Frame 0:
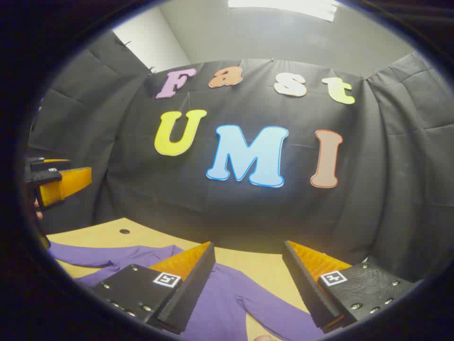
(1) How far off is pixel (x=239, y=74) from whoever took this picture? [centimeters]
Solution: 79.5 cm
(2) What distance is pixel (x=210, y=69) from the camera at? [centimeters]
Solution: 86.1 cm
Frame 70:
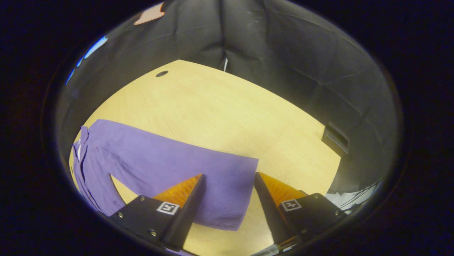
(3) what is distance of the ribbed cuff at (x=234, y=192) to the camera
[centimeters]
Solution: 13.0 cm
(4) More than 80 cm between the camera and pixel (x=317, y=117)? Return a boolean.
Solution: False
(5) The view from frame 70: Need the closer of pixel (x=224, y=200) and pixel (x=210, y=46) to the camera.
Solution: Pixel (x=224, y=200)
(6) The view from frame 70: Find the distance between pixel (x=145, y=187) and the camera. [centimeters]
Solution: 12.0 cm
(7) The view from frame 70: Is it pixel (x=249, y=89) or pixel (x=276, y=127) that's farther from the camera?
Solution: Pixel (x=249, y=89)
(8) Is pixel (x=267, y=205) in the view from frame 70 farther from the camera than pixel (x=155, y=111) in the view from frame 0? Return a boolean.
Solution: False
